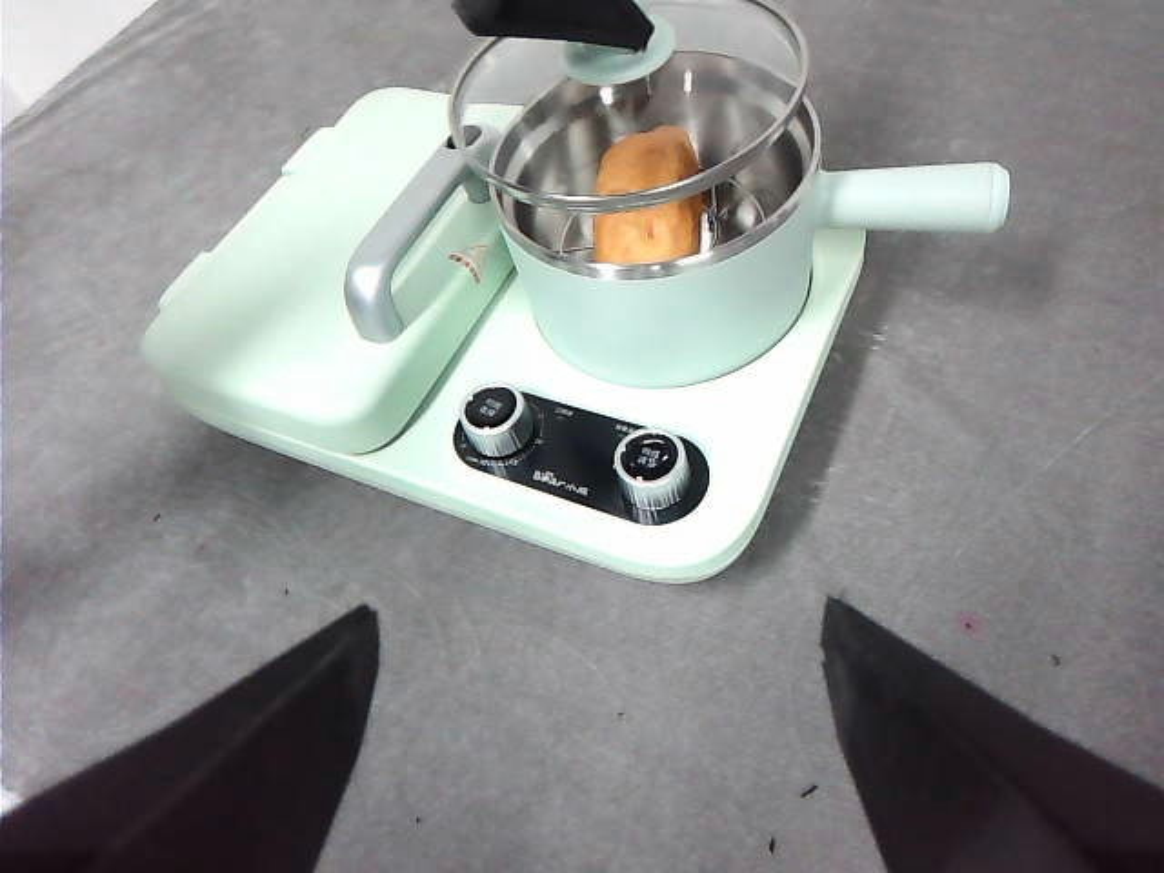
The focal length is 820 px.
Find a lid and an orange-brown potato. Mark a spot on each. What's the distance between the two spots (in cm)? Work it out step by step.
Lid: pixel (681, 73), depth ≈ 37.9 cm
Orange-brown potato: pixel (652, 159), depth ≈ 37.4 cm
Difference across the image ≈ 4.3 cm
Depth difference = 37.9 - 37.4 = 0.5 cm
Straight-line distance = √(difference across the image² + depth difference²) = √(4.3² + 0.5²) = 4.3 cm
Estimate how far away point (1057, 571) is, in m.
0.383
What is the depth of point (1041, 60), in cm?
58.9
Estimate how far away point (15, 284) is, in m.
0.659
